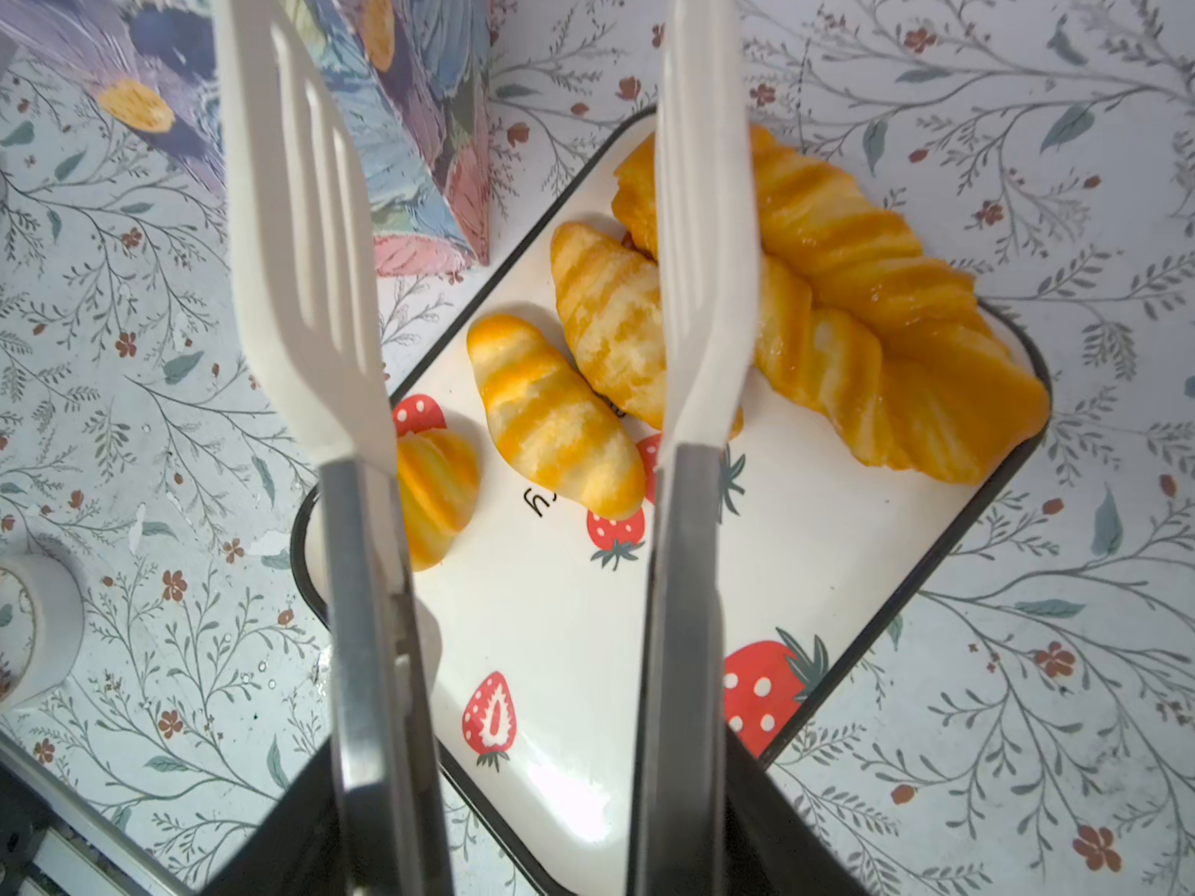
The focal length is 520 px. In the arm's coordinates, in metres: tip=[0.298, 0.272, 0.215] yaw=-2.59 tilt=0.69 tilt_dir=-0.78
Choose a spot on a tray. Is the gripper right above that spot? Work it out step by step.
Tray: pixel (532, 594)
Going straight down, the gripper lands at: (603, 602)
Error right in the image ≈ -0.041 m
Error up in the image ≈ 0.003 m
Image right, in the arm's axes = (cos(yaw), sin(yaw)) = (cos(-2.59), sin(-2.59)) = (-0.852, -0.524)
Image up, in the arm's axes = (-sin(yaw), cos(yaw)) = (0.524, -0.852)
Move = error right · image right + error up · image up = -0.041 · (-0.852, -0.524) + 0.003 · (0.524, -0.852) = (0.037, 0.019) m
Target = tip + move = (0.298, 0.272) + (0.037, 0.019) = (0.335, 0.291) m
Distance to move = √(0.037² + 0.019²) = 0.042 m
Lined up (within 0.02 m)? 0.042 ≥ 0.02, so no
